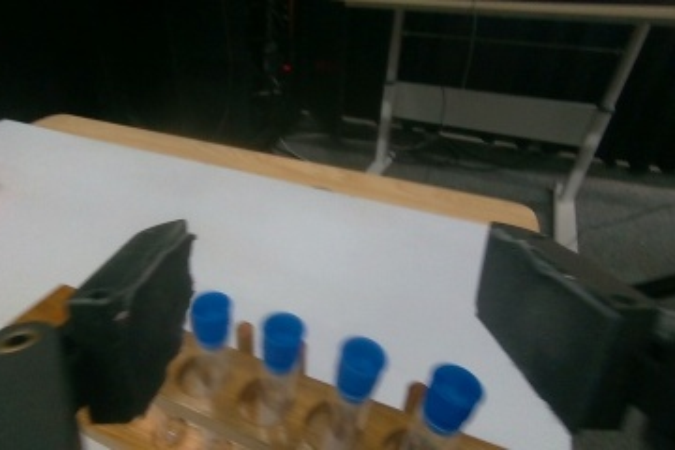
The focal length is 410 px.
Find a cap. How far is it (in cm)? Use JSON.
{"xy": [362, 362], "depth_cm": 13.5}
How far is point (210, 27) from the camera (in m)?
1.485
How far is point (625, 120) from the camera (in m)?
1.776
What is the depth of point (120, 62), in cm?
159.5
